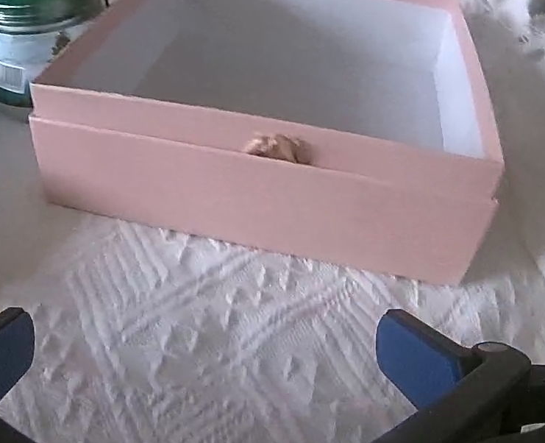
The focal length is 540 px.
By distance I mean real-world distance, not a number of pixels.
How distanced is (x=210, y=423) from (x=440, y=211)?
118 mm

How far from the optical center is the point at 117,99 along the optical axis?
0.677 feet

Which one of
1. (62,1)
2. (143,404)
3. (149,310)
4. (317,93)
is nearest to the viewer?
(143,404)

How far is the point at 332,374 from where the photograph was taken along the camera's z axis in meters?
0.20

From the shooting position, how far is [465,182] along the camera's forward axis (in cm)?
20.3

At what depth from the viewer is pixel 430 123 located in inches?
12.92

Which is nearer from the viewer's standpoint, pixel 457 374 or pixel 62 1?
pixel 457 374

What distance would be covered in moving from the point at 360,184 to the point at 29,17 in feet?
0.63

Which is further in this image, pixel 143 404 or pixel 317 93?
pixel 317 93

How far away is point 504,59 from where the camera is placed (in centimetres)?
33.6

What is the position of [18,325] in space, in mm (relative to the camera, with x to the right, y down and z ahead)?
(-58, 25, 117)

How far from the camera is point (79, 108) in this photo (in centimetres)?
21.3

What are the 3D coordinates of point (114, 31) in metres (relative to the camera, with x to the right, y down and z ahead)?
(-0.085, -0.104, 0.278)

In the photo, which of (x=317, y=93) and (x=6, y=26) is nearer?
(x=6, y=26)

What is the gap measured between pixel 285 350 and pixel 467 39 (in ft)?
0.65

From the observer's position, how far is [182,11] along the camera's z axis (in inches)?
14.61

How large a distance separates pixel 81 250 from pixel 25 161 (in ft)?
0.25

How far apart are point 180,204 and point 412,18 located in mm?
221

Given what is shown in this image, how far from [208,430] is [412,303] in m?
0.10

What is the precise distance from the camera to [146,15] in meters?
0.32

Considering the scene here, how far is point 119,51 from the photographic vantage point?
291 millimetres

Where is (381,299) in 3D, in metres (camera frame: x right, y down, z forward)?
(0.047, 0.033, 0.231)

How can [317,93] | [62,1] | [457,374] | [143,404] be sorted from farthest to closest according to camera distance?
[317,93] → [62,1] → [143,404] → [457,374]
